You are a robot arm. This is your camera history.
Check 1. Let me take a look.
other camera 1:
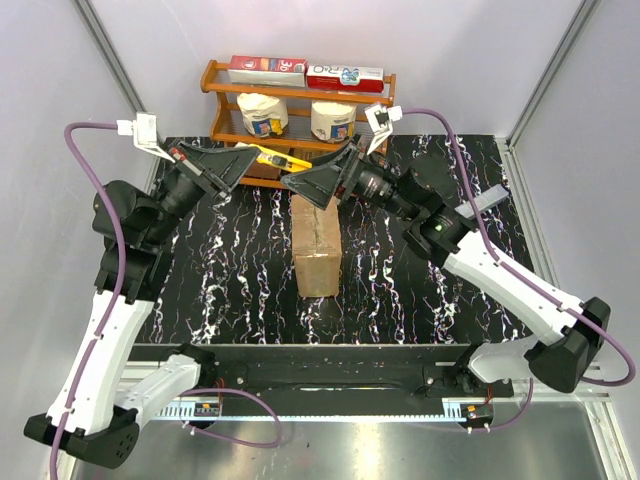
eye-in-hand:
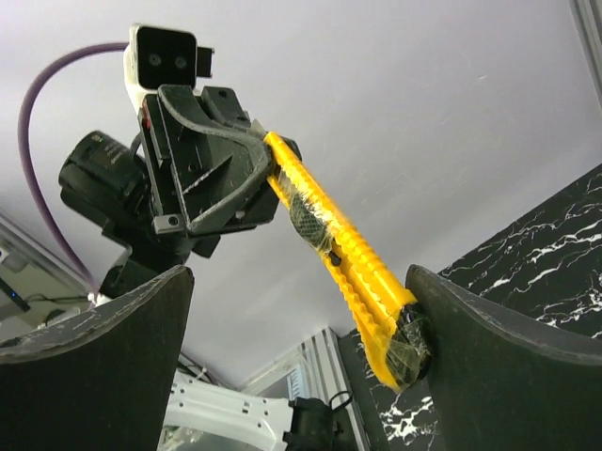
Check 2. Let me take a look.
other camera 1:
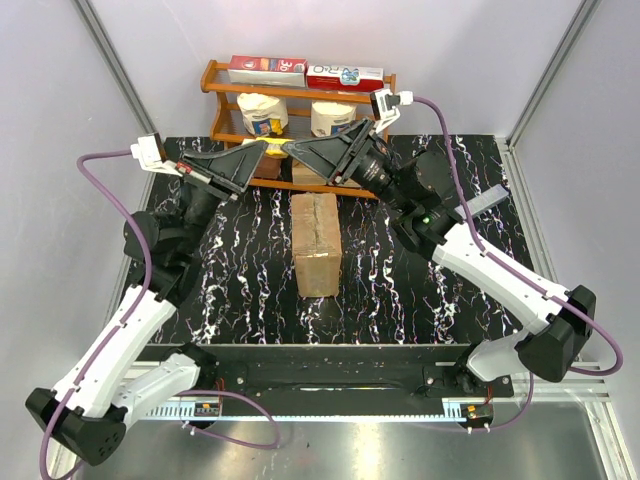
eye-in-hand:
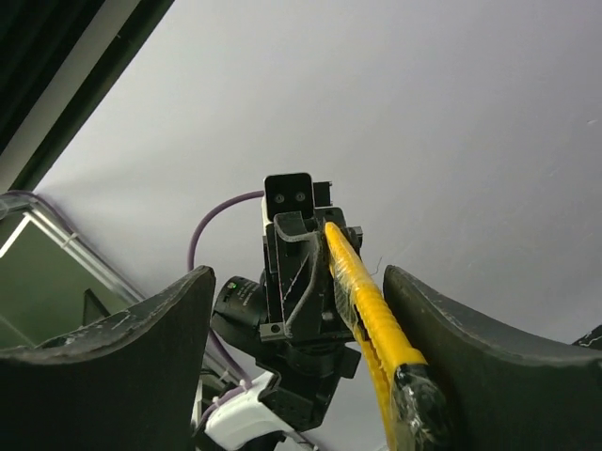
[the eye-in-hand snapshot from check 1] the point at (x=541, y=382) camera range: 7 centimeters
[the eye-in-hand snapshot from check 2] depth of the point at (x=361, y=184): 67 centimeters
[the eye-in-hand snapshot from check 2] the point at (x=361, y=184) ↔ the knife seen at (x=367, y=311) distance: 58 centimeters
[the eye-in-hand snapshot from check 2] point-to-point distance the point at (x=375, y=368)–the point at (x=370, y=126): 59 centimeters
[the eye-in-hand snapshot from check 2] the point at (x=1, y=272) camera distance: 80 centimeters
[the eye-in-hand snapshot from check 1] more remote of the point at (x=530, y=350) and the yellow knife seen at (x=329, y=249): The yellow knife seen at (x=329, y=249)
